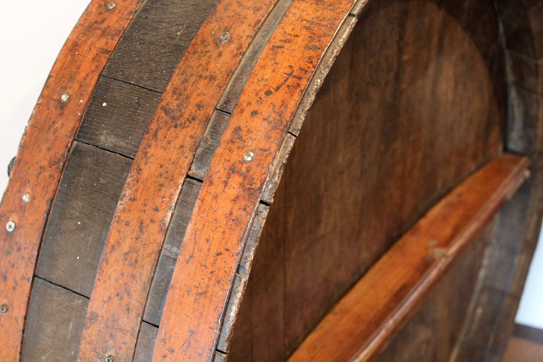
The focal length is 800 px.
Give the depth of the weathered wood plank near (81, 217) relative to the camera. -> 65.1 centimeters
